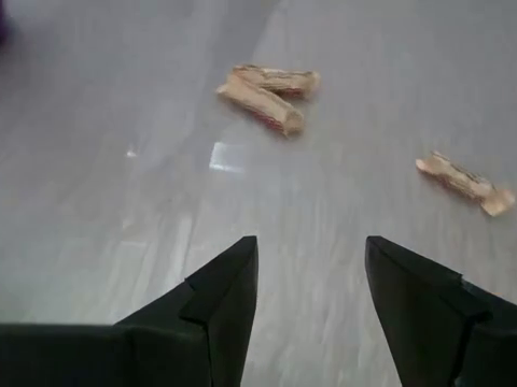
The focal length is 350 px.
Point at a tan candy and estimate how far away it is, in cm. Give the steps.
Position in the image: (467, 183)
Edge pixels: (417, 159), (509, 208)
Span in pixels = sqrt((509 - 417)^2 + (208 - 159)^2) = 104 px
Physical span: about 8.4 cm
Depth = focal length * physical span / span in pixels = 350 * 8.4 / 104 = 28.3 cm
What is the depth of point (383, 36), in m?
0.392
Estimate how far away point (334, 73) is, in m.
0.355
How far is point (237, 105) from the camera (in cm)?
31.9
